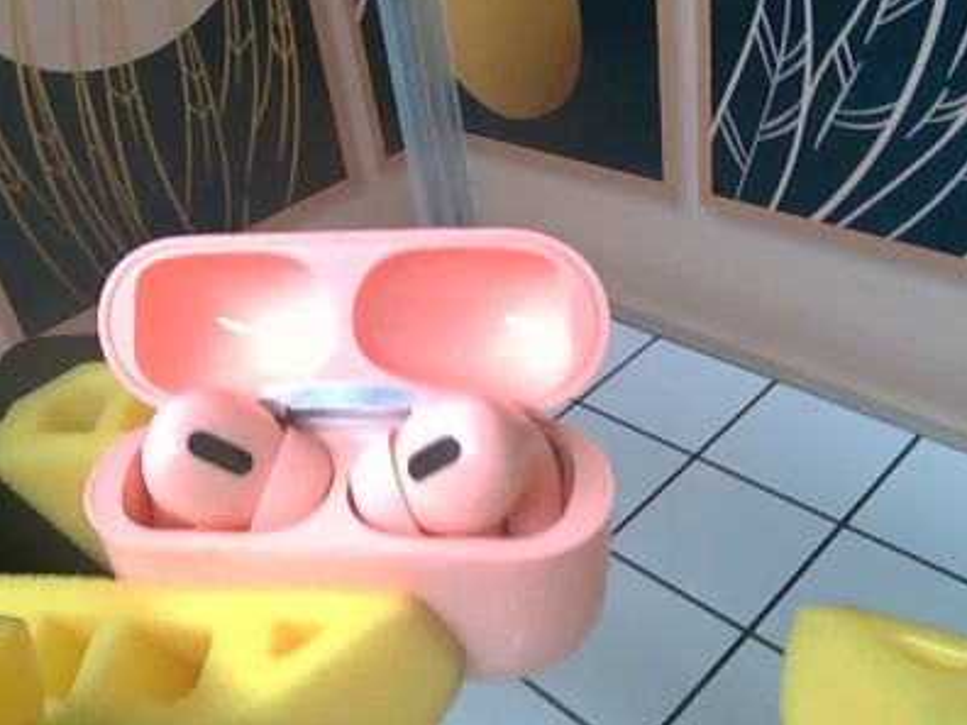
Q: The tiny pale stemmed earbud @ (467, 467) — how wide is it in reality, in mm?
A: Approx. 14 millimeters
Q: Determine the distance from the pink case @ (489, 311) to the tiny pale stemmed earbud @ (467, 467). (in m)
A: Approx. 0.022 meters
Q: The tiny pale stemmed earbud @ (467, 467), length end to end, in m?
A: Approx. 0.022 meters
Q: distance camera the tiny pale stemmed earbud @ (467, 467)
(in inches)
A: Approx. 3.9 inches
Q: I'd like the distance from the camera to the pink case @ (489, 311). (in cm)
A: Approx. 11.2 centimeters
